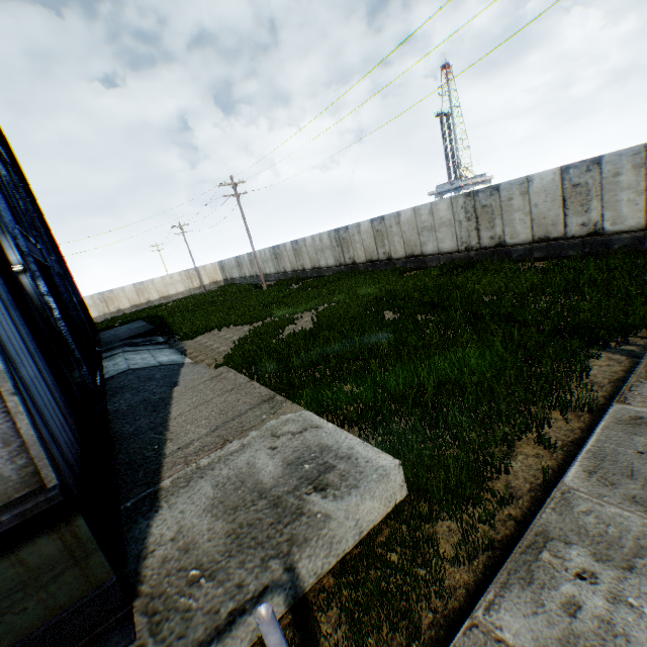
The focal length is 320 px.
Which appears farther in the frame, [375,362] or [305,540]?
[375,362]

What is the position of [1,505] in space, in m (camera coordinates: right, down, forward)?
(-2.58, 1.46, 2.59)

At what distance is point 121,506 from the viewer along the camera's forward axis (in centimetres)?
463

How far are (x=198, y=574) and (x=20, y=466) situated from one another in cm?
195

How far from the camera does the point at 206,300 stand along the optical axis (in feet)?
108

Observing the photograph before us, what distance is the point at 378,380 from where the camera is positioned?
721 centimetres

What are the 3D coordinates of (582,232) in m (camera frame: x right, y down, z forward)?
(10.52, -3.71, 13.12)

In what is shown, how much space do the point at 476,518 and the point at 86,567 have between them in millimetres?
4076

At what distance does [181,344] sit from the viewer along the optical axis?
683 inches

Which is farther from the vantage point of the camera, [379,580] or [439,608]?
[379,580]

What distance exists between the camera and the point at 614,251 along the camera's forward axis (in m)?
12.0

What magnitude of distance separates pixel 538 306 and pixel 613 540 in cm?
770

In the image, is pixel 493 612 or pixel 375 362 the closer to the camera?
pixel 493 612

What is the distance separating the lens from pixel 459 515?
12.9ft

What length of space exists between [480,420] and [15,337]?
7.26 metres

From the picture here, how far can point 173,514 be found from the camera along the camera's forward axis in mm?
4227

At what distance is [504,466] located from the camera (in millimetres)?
4285

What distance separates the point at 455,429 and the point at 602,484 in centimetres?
176

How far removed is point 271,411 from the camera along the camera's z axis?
6191 mm

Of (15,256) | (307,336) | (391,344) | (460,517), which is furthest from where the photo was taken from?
(15,256)

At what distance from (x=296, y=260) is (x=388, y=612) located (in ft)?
97.4

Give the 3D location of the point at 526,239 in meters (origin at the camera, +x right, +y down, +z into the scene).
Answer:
(9.30, -3.87, 14.84)

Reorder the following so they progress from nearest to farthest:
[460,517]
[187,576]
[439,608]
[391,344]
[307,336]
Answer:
[439,608]
[187,576]
[460,517]
[391,344]
[307,336]
